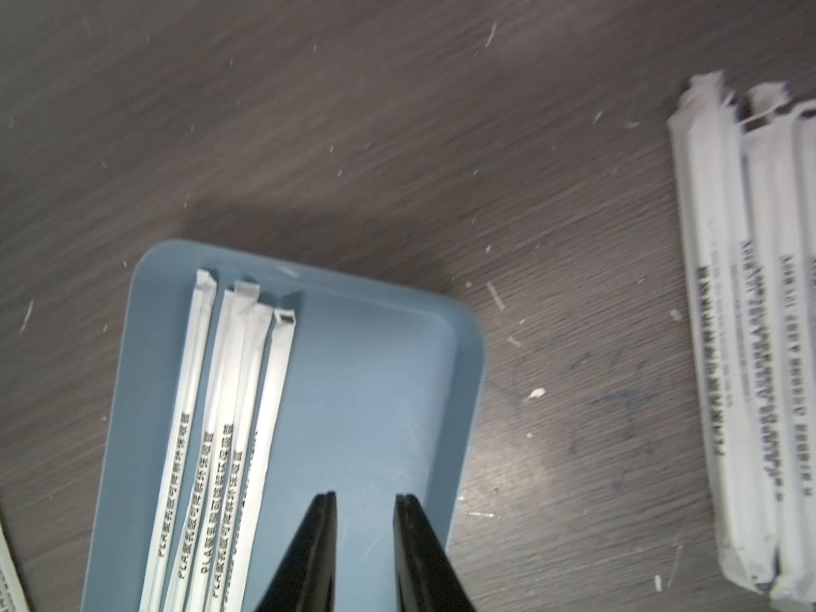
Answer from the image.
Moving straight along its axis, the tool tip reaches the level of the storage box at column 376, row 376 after 10.5 cm.
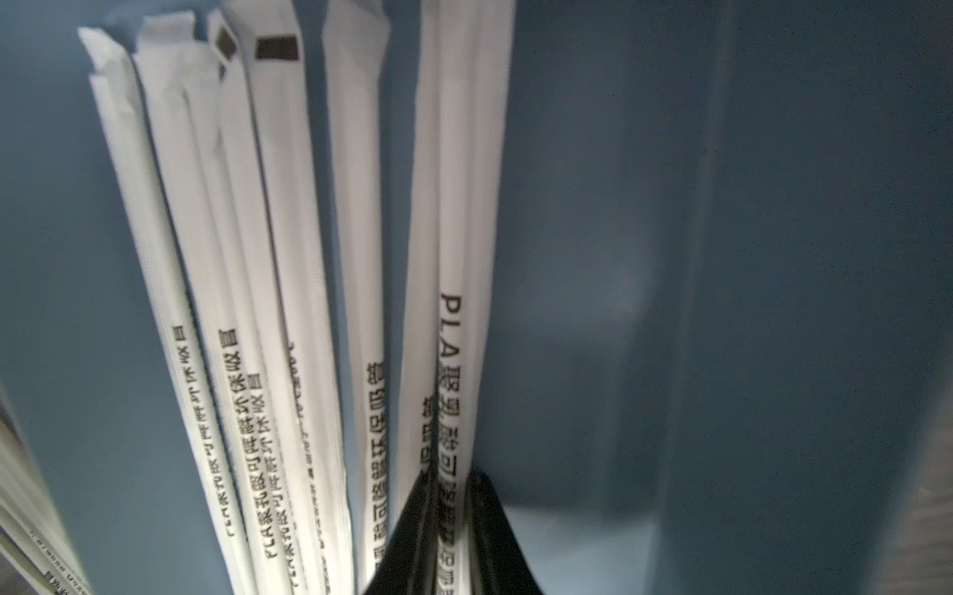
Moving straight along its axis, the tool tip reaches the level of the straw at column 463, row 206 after 0.9 cm.
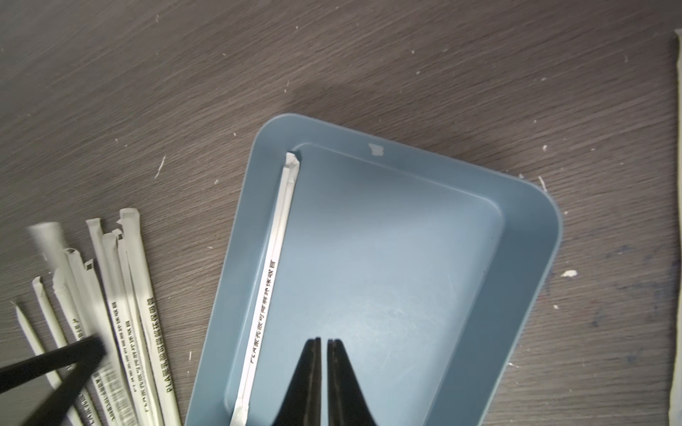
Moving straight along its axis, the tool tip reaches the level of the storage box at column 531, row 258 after 5.5 cm.
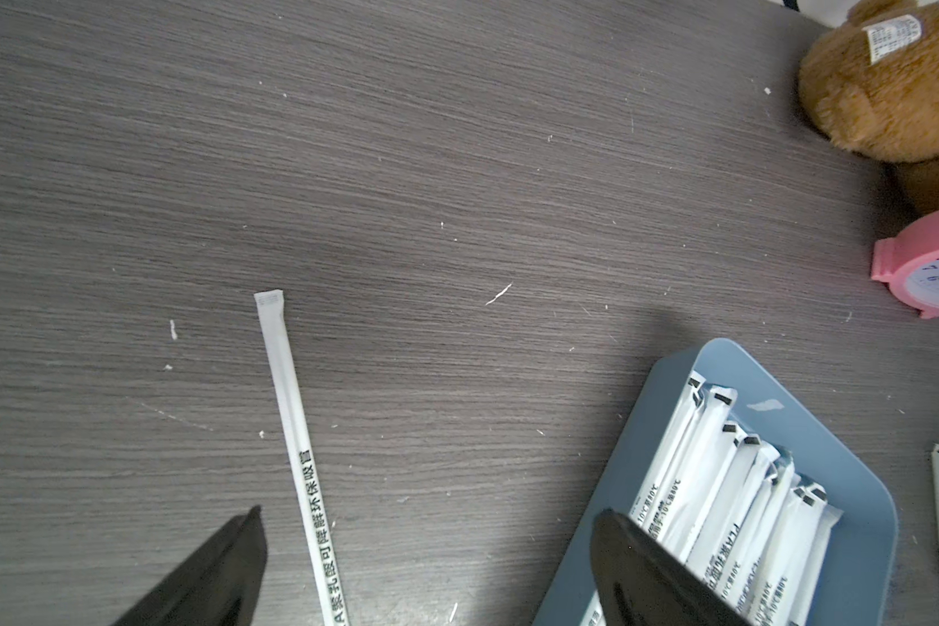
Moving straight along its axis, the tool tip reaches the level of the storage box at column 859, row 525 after 11.1 cm.
